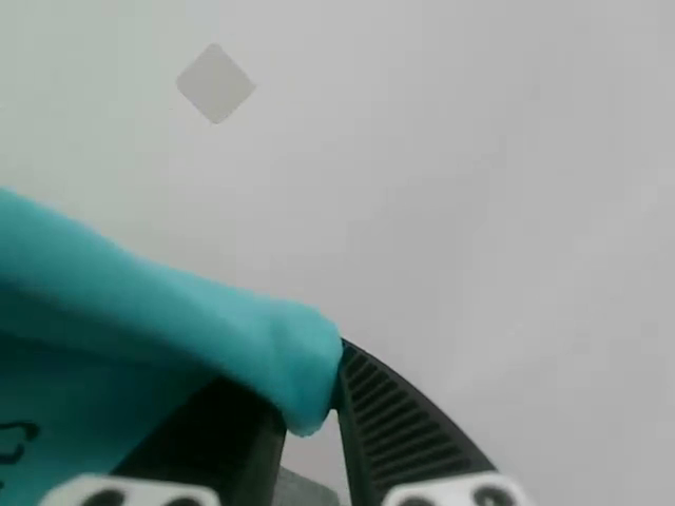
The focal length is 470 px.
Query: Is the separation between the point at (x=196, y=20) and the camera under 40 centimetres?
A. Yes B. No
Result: A. Yes
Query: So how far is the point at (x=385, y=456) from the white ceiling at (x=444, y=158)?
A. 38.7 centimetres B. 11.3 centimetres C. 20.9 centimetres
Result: C. 20.9 centimetres
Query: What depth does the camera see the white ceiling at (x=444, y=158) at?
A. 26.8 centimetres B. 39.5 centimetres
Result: A. 26.8 centimetres
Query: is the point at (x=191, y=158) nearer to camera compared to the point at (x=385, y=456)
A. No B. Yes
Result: A. No
